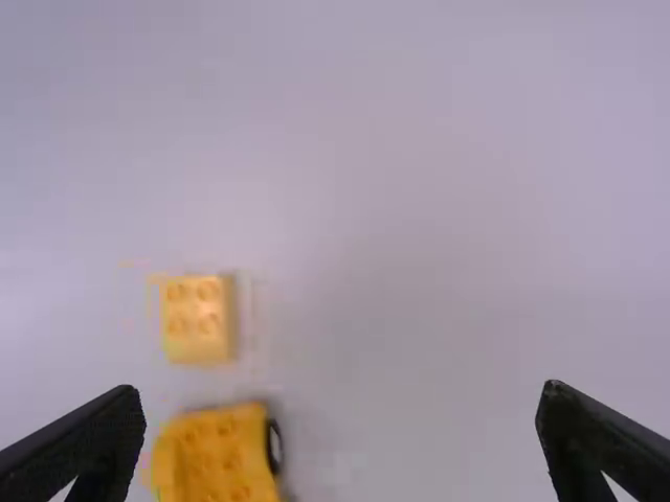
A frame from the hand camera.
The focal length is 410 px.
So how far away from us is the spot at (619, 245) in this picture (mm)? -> ~197 mm.
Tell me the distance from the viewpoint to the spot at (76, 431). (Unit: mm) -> ~72 mm.
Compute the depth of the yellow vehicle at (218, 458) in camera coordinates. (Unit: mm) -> ~180 mm.
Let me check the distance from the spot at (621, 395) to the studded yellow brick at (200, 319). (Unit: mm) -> ~204 mm.
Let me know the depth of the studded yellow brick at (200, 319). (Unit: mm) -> ~183 mm.
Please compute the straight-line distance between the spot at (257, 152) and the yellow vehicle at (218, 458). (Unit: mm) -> ~143 mm.
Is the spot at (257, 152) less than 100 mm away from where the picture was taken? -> No.
